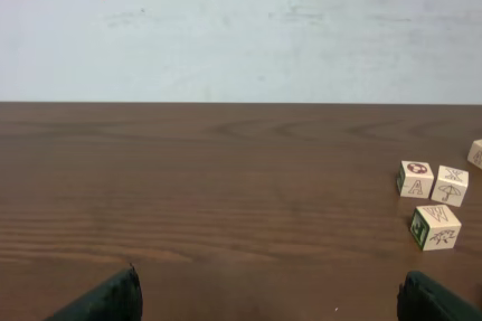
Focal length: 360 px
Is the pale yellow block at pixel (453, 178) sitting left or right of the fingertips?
The lateral correction needed for the pale yellow block at pixel (453, 178) is to the right.
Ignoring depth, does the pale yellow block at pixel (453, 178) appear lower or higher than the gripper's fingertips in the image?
In the image, the pale yellow block at pixel (453, 178) appears higher than the gripper's fingertips.
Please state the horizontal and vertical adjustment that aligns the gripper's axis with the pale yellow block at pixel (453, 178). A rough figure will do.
In the gripper frame, pointing the fingers straight at the pale yellow block at pixel (453, 178) calls for a shift of 19 cm to the right and 11 cm down.
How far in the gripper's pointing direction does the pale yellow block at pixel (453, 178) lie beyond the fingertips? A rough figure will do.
Ignoring sideways offset, the pale yellow block at pixel (453, 178) is ahead of the fingertips along the approach axis by 26 cm.
